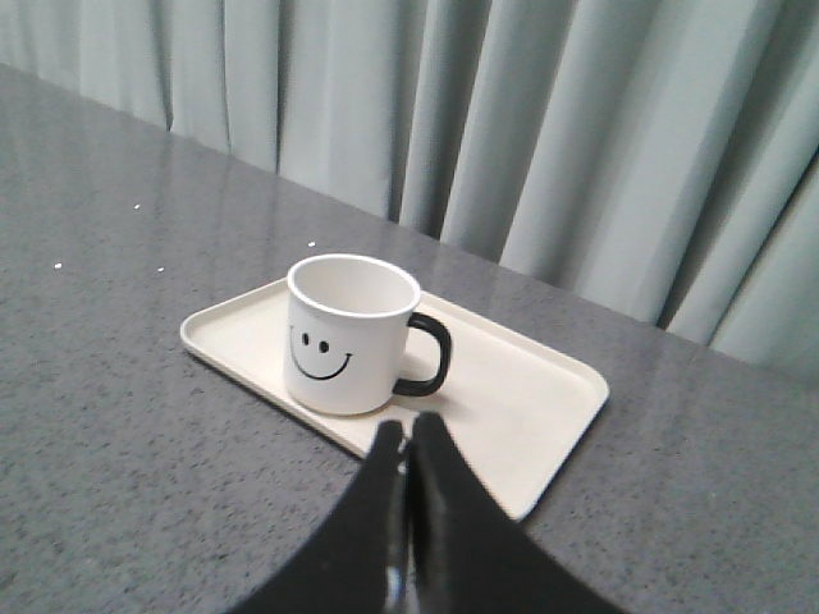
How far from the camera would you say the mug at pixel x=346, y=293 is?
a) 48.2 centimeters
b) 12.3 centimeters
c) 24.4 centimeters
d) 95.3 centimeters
a) 48.2 centimeters
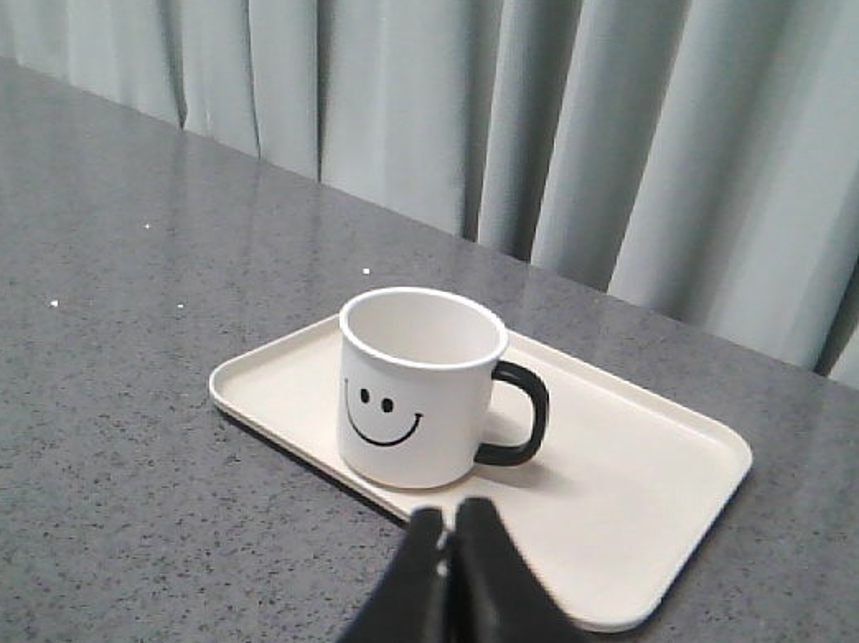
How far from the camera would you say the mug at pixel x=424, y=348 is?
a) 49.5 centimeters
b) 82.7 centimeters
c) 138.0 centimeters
a) 49.5 centimeters
